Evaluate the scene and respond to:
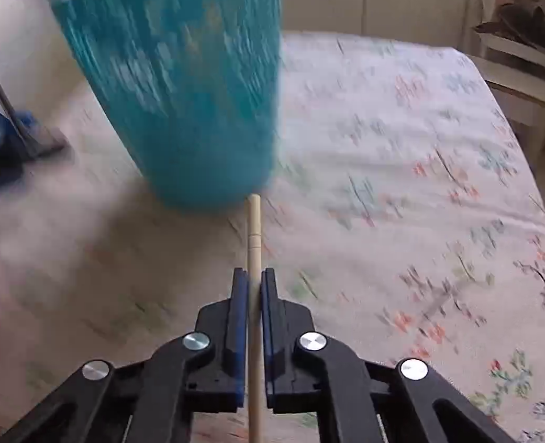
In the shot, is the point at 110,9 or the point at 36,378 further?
the point at 36,378

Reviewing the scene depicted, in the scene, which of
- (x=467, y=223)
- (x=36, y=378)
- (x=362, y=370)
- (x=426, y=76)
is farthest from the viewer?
(x=426, y=76)

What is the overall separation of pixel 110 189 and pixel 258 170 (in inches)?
4.82

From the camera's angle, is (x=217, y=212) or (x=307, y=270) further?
(x=217, y=212)

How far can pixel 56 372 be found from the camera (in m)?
0.140

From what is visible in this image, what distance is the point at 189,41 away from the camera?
0.365ft

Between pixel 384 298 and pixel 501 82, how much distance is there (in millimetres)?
811

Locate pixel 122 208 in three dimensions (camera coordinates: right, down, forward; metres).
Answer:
(-0.109, -0.009, 0.218)

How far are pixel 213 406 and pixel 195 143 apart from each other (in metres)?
0.125

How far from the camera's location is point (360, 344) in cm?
14.8

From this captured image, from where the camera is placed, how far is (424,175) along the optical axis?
215 millimetres

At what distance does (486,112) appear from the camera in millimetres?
255

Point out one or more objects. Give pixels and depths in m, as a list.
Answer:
- holder (179, 75): 0.122 m
- thin wooden stick (254, 227): 0.150 m

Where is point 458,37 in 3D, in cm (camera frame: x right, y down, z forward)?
(67.5, -63.5, 86.6)

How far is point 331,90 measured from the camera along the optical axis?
11.42 inches

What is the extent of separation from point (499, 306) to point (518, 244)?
0.052 metres

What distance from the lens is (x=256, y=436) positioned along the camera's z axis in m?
0.097

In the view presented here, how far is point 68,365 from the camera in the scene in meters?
0.143
